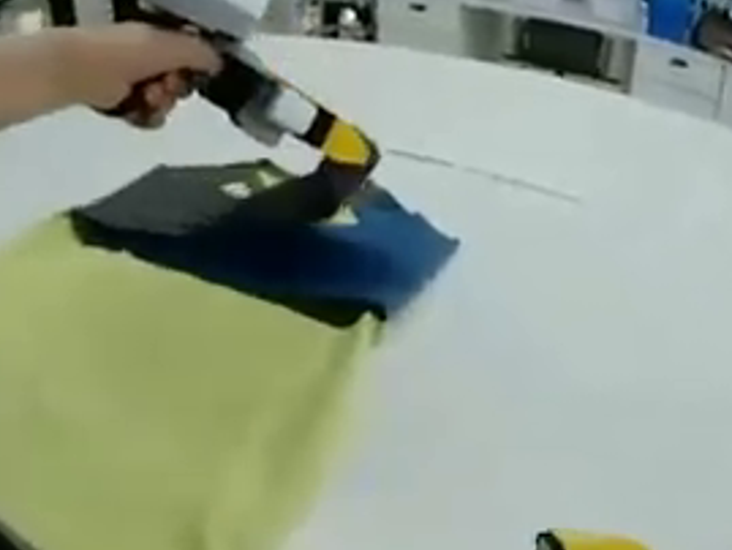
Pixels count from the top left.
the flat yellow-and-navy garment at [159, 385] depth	13.1 inches
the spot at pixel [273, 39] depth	49.6 inches
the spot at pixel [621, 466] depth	12.2 inches
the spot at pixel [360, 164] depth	15.6 inches
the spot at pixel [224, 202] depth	21.2 inches
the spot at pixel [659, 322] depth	17.0 inches
